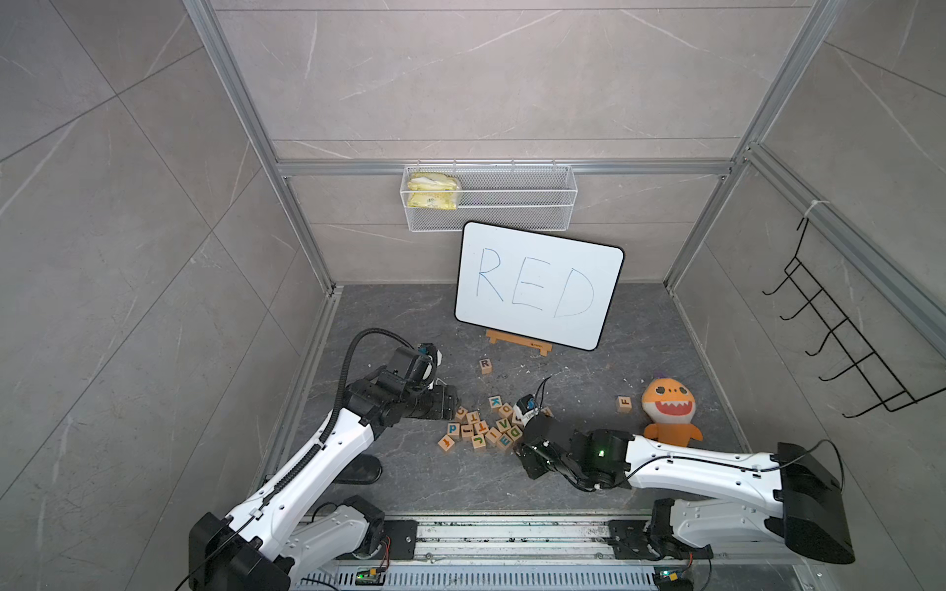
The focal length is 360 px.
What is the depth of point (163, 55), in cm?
62.5
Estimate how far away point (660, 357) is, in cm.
105.0
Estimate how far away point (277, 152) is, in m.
0.925
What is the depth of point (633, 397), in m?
0.955
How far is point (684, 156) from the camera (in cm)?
93.1
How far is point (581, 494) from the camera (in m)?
0.810
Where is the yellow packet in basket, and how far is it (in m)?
(433, 191), 0.888 m
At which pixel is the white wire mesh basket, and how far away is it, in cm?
(440, 197), 88.8 cm
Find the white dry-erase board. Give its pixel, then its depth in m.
(514, 281), 0.981 m
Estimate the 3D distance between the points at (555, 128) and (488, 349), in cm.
60.8
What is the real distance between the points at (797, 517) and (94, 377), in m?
0.929
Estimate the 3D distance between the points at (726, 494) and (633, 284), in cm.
87.2
